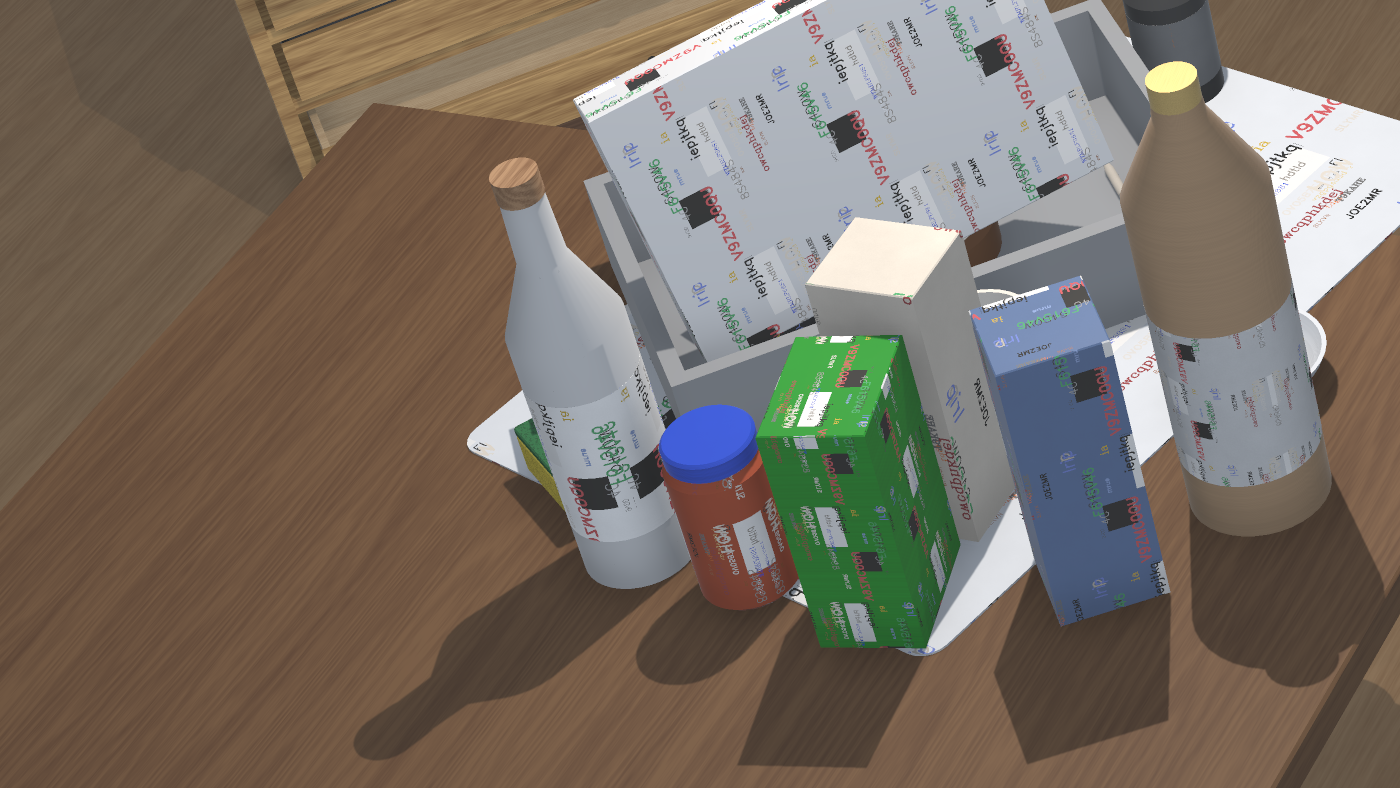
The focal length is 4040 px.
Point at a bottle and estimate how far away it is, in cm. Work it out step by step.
Pixel: (586, 394)
Opposite edges: (523, 391), (639, 352)
Apparent span = √((639 − 523)² + (391 − 352)²) = 122 px
Real span ≈ 7.5 cm
Depth = focal length × real span ÷ apparent span = 4040 × 7.5 ÷ 122 = 248.4 cm
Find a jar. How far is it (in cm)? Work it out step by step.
Pixel: (726, 508)
Opposite edges: (697, 408), (754, 608)
Apparent span = √((754 − 697)² + (608 − 408)²) = 208 px
Real span ≈ 13.0 cm
Depth = focal length × real span ÷ apparent span = 4040 × 13.0 ÷ 208 = 252.5 cm
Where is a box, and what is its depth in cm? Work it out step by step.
Pixel: (859, 491)
Opposite edges: (815, 337), (901, 647)
Apparent span = √((901 − 815)² + (647 − 337)²) = 322 px
Real span ≈ 19.5 cm
Depth = focal length × real span ÷ apparent span = 4040 × 19.5 ÷ 322 = 244.7 cm
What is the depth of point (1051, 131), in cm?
260.7
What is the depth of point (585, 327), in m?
2.433
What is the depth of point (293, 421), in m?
2.781
